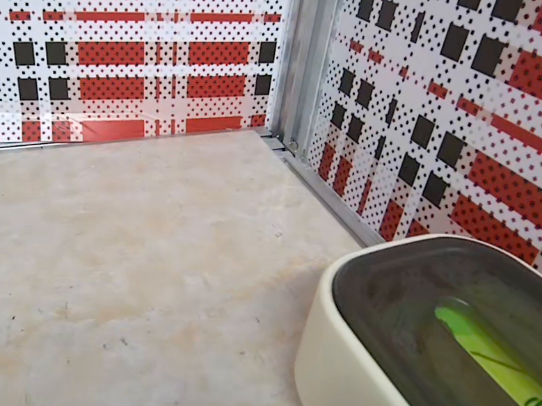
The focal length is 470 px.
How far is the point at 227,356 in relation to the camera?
280mm

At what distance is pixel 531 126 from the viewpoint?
0.335 m

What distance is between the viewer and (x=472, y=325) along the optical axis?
24.3 cm

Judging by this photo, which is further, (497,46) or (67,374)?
(497,46)

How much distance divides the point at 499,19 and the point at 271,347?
246 millimetres

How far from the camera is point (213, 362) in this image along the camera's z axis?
0.899ft

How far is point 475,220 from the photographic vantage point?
37.5 cm

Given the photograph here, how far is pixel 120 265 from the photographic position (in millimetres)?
325

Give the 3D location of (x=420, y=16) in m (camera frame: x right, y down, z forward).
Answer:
(0.108, -0.133, 0.396)

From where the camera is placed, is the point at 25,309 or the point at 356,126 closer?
the point at 25,309

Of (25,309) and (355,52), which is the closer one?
(25,309)

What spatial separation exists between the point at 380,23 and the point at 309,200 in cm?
15.1

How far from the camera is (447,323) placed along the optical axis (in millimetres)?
238

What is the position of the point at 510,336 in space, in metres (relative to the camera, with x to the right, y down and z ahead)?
(0.103, 0.056, 0.239)

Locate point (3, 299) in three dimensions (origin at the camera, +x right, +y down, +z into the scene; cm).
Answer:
(-17.6, 6.0, 27.6)

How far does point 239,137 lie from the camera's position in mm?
549

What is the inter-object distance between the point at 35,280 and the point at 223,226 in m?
0.157

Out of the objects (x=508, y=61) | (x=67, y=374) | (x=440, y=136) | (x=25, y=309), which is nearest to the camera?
(x=67, y=374)

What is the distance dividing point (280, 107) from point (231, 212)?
0.568 ft

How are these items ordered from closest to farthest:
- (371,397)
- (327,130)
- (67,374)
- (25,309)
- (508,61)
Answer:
(371,397)
(67,374)
(25,309)
(508,61)
(327,130)

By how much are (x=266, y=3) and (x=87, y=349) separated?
1.225 ft

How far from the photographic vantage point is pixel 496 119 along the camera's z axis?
35.5 centimetres

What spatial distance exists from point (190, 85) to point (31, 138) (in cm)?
17.8
